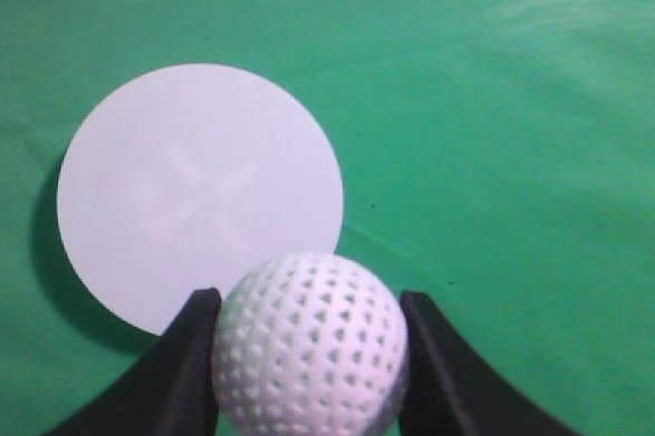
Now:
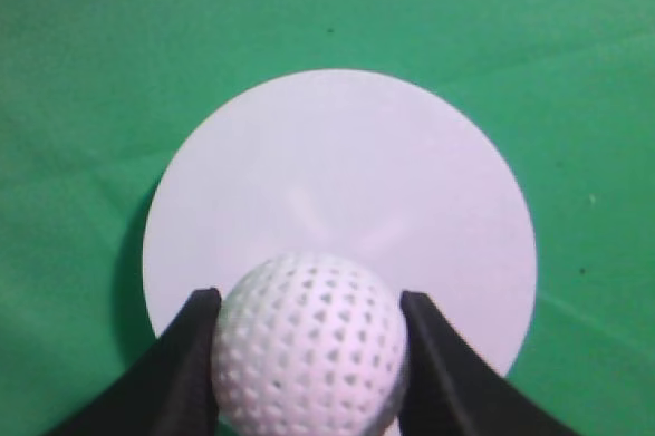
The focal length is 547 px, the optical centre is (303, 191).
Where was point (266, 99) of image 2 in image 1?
[156, 82]
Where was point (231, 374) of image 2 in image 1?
moved
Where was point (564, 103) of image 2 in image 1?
[362, 94]
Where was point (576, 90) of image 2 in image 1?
[370, 86]
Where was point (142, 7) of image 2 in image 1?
[67, 15]
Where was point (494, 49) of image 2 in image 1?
[318, 57]
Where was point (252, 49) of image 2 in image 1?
[150, 49]
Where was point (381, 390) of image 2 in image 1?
moved
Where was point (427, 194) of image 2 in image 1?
[270, 152]
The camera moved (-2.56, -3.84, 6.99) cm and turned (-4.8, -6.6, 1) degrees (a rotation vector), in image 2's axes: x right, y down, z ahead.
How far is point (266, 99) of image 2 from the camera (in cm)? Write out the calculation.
Match in image 1: (156, 82)
Lens distortion: small
Without the rotation = (156, 82) rotated by (4.8, 6.6, -1) degrees = (217, 39)
Shift in y = 39 - 99 = -60 px
Pixels from centre = 39 - 191 = -152 px
Depth = (focal length * move down - pixels from centre * move ahead) / shift = (547 * (-3.84) - (-152) * 6.99) / (-60) = (-2100.48 - (-1062.48)) / (-60) = -1038 / (-60) = 17.3 cm
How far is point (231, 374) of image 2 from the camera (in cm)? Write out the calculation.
Match in image 1: it moved, so can't triangulate
Estimated depth: about 9.6 cm
